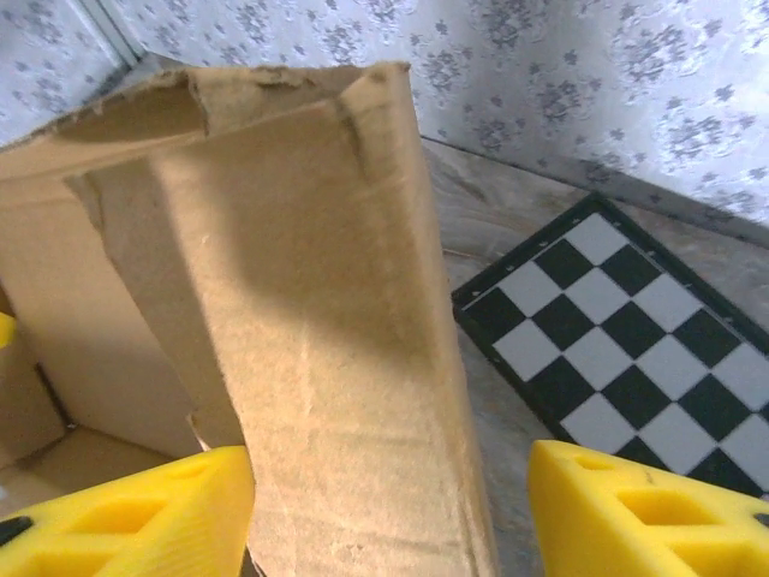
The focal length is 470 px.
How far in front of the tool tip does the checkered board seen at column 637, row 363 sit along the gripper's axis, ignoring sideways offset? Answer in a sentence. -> Along where the gripper points, the separation between its tips and the checkered board seen at column 637, row 363 is 24.3 centimeters.
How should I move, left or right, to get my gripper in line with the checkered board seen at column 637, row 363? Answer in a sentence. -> To bring the tool in line with the checkered board seen at column 637, row 363, nudge it right.
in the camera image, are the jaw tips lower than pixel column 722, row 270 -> Yes.
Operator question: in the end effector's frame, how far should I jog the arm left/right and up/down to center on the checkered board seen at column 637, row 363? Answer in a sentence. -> Aligning the claw with the checkered board seen at column 637, row 363 in the gripper's frame takes 20.2 centimeters to the right and 14.2 centimeters down.
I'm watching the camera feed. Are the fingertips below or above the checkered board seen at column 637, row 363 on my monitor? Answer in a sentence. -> In the image, the fingertips are below the checkered board seen at column 637, row 363.
